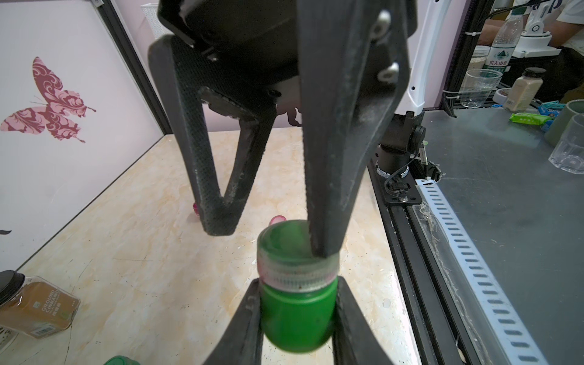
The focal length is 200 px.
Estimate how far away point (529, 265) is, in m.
0.303
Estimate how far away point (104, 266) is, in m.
0.381
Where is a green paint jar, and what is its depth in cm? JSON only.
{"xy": [297, 276], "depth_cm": 6.9}
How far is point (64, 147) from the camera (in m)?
0.508
